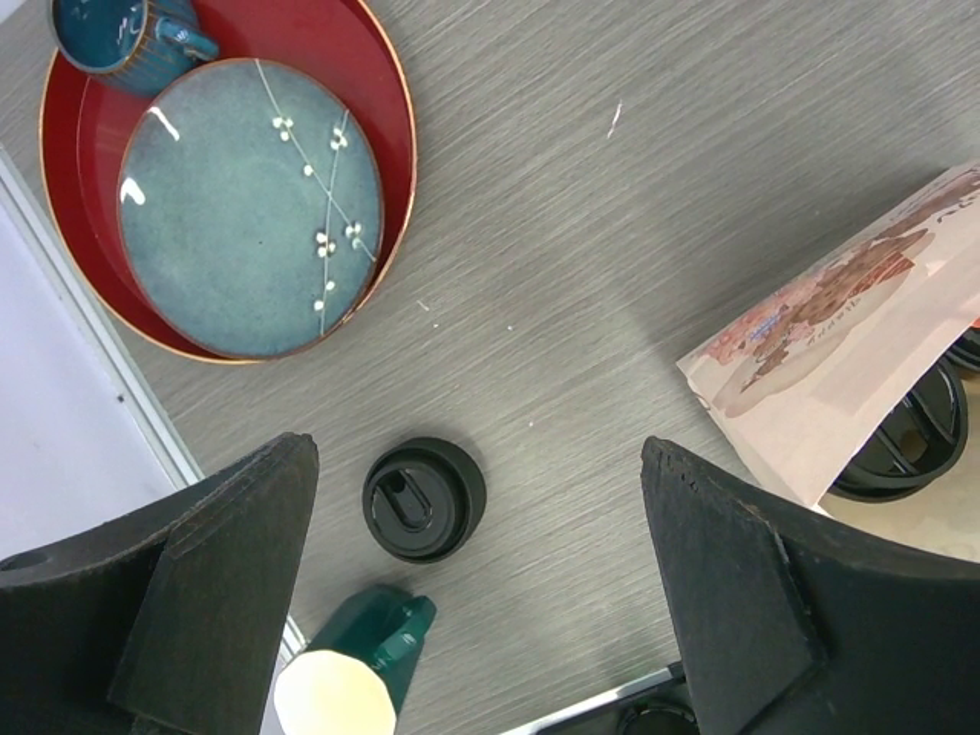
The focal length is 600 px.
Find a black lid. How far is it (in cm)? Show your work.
Position in the image: (423, 489)
Edge pixels: (379, 543), (467, 455)
Size in pixels = √((467 − 379)² + (543 − 455)²) = 124 px
Real size ≈ 9.1 cm
Depth = focal length × real size / size in pixels = 600 × 9.1 / 124 = 44.0 cm
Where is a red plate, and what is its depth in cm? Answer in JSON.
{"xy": [331, 39], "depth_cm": 42.4}
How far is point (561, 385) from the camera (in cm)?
44.2
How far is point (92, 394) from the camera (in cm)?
53.8
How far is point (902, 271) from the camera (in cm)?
21.2
